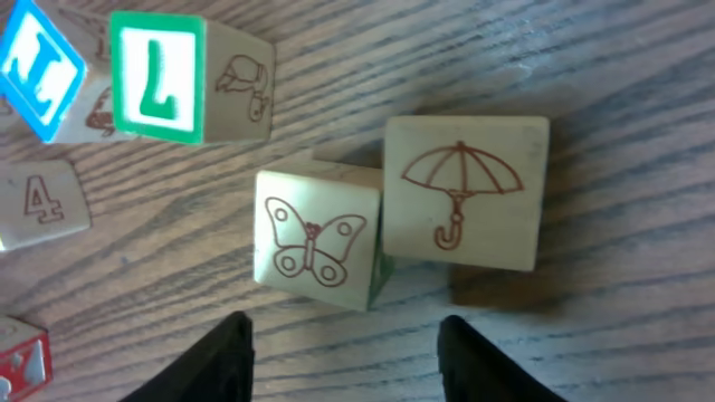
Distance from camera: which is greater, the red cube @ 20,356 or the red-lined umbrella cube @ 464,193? The red cube
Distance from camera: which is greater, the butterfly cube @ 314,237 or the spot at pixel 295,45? The spot at pixel 295,45
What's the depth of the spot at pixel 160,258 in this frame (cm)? 14 centimetres
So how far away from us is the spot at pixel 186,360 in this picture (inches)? 3 inches
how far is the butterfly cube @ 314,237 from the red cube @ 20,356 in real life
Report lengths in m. 0.18 metres
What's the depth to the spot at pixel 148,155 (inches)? 5 inches
